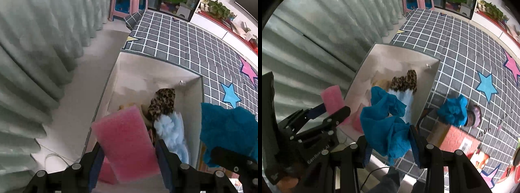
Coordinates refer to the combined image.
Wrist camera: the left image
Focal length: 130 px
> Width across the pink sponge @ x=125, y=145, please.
4.2 centimeters
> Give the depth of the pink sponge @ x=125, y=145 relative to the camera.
10.4 centimeters
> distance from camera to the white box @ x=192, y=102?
27.4 centimeters
